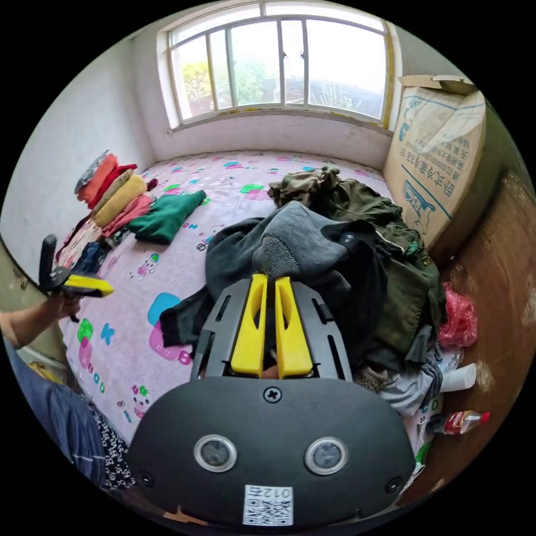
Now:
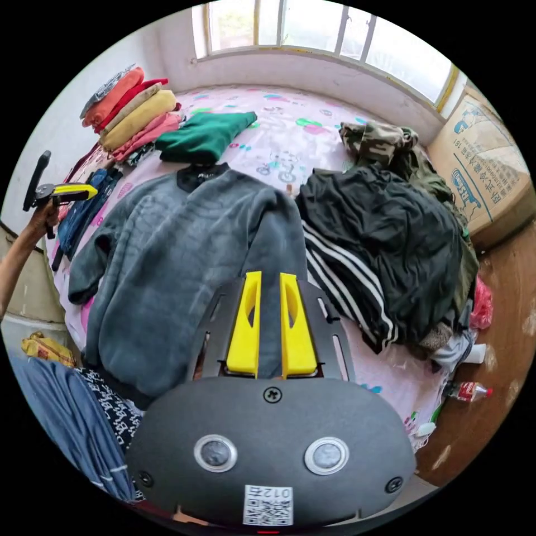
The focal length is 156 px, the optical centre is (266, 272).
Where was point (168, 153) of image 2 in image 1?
[140, 236]
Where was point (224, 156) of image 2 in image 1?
[178, 235]
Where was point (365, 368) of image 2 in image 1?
hidden
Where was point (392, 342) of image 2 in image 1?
hidden
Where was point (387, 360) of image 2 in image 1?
hidden
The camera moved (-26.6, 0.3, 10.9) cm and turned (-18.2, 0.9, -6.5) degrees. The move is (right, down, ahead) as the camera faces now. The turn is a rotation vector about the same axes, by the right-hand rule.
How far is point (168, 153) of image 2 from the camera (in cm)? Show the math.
Same point in image 1: (140, 236)
Lens distortion: too large to triangulate
Depth: about 44.2 cm
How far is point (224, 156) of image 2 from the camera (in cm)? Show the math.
Same point in image 1: (178, 235)
Lens distortion: too large to triangulate
Depth: about 49.3 cm
